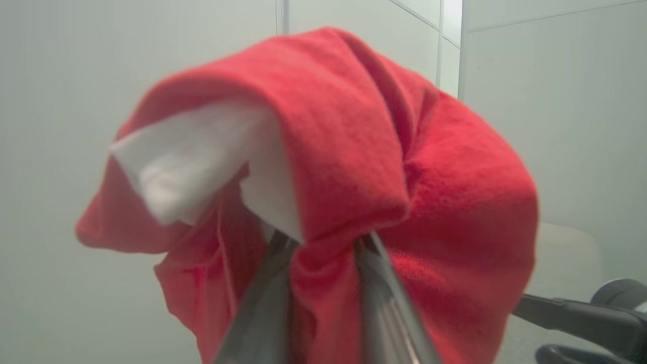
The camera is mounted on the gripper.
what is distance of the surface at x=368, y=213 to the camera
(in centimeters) 7.0 cm.
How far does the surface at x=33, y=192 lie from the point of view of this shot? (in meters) Estimated at 0.443 m.
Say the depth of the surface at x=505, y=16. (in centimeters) That's 105.4 cm.
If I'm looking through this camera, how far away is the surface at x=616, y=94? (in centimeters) I'd say 91.4 cm.
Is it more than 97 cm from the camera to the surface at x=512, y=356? No.
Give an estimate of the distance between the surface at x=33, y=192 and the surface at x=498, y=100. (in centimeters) About 129.5 cm, straight-line.
